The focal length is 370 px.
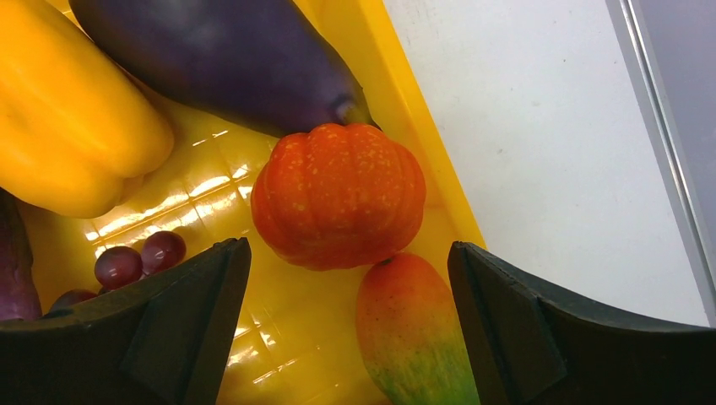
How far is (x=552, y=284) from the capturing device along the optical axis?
9.6 centimetres

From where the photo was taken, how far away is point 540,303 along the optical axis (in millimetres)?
82

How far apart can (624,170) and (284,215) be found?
0.269m

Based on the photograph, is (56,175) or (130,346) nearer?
(130,346)

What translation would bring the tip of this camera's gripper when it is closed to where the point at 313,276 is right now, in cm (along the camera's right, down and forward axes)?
(-2.2, 2.6, 7.1)

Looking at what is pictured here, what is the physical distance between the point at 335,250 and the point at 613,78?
0.260 m

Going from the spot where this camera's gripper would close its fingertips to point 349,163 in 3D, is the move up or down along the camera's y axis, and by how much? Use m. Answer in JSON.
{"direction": "up", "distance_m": 0.034}

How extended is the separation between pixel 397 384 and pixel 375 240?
0.260 ft

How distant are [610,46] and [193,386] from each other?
13.35 inches

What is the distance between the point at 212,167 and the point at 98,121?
6.8 centimetres

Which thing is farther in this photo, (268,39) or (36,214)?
(36,214)

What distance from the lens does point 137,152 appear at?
154 mm

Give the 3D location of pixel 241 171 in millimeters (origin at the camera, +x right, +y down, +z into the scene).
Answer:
(-65, -17, 211)

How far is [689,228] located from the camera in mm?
304

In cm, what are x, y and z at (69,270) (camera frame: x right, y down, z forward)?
(-15.0, 3.6, 19.1)

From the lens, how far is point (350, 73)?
18.1 cm

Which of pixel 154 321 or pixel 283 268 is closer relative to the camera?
pixel 154 321

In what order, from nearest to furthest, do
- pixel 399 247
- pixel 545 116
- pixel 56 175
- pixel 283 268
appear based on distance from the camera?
pixel 56 175 → pixel 399 247 → pixel 283 268 → pixel 545 116

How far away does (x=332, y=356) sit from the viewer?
22.3 centimetres

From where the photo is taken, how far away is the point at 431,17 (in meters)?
0.241

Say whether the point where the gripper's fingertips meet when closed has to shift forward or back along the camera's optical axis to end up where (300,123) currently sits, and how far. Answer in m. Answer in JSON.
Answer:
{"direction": "forward", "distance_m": 0.023}

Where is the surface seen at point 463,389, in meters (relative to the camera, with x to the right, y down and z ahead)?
(0.054, 0.095, 0.184)

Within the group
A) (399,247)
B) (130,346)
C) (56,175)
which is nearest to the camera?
(130,346)

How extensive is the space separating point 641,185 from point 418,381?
0.239 m

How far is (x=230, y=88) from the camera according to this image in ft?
0.516

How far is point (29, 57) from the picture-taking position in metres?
0.131

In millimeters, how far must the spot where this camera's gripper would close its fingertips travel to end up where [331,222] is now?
12
